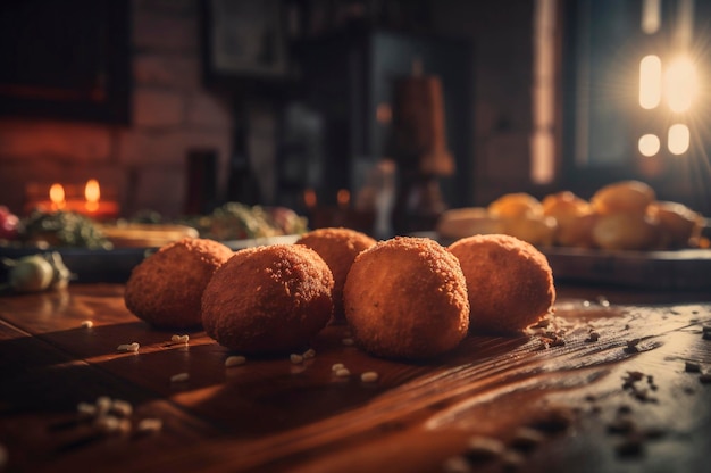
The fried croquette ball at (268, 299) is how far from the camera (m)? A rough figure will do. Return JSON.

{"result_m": 0.35}

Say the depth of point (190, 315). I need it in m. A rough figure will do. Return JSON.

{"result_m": 0.39}

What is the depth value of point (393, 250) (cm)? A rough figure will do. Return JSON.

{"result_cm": 36}

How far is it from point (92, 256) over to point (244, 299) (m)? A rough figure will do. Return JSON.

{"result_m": 0.16}

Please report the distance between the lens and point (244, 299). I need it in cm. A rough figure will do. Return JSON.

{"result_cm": 36}

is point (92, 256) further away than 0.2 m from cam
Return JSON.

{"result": true}

